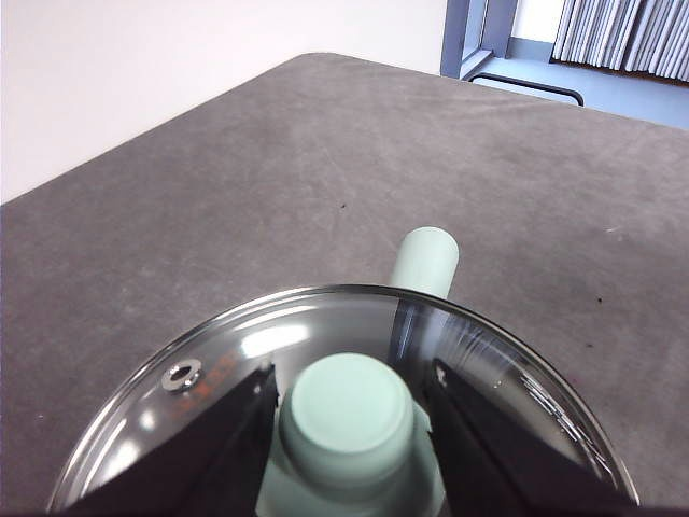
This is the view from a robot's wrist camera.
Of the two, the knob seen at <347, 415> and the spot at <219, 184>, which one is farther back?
As for the knob seen at <347, 415> and the spot at <219, 184>, the farther away is the spot at <219, 184>.
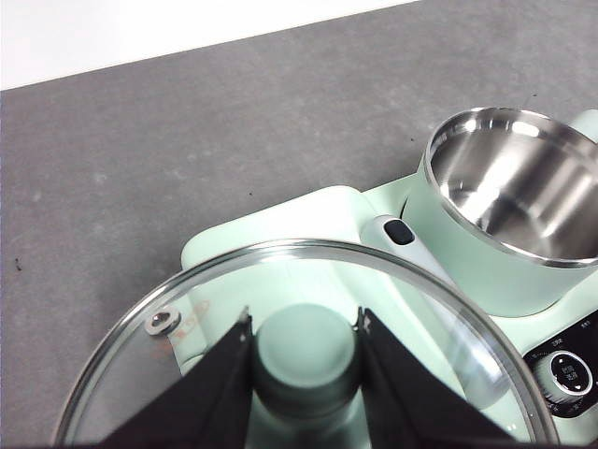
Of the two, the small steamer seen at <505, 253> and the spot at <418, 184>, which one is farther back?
As for the small steamer seen at <505, 253> and the spot at <418, 184>, the farther away is the spot at <418, 184>.
